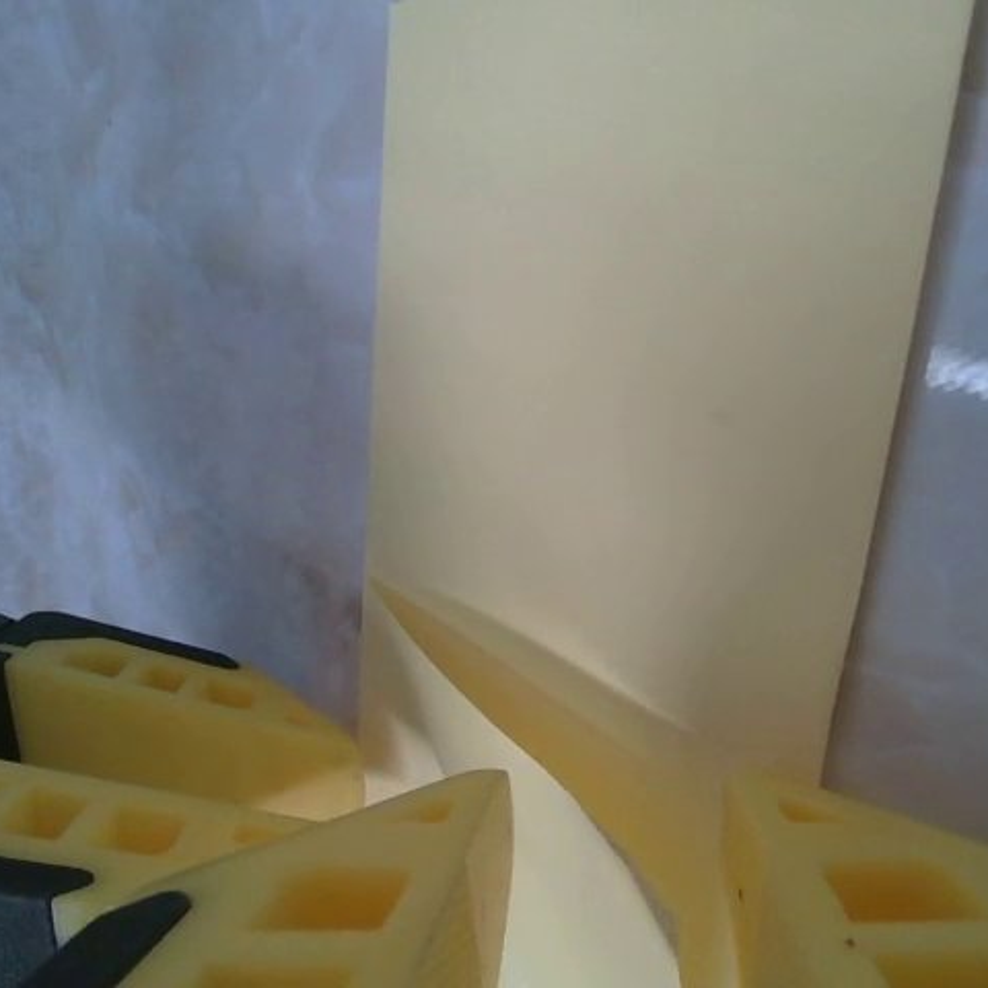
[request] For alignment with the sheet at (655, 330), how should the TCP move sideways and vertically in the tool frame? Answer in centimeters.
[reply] I'd say 0.5 centimeters right and 4.7 centimeters up.
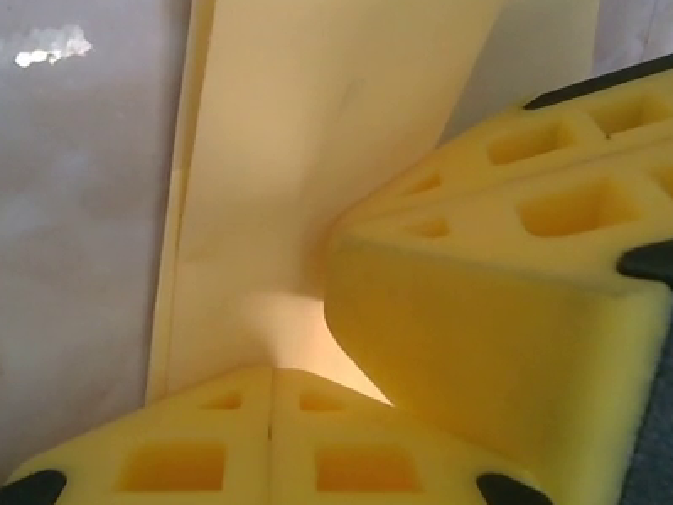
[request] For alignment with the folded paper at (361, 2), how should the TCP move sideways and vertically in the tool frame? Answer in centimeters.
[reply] I'd say 1.2 centimeters right and 5.2 centimeters up.
